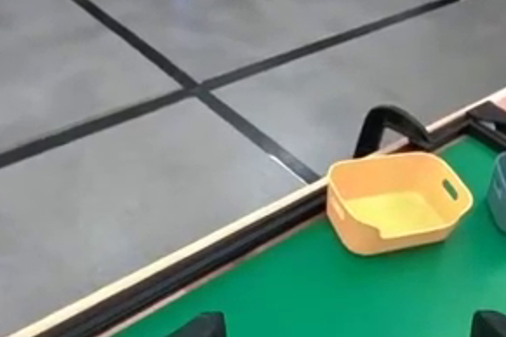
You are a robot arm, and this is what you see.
Tip to tip, the yellow bin measures about 7 inches.
From the viewpoint of this photo, the yellow bin is 28 inches away.
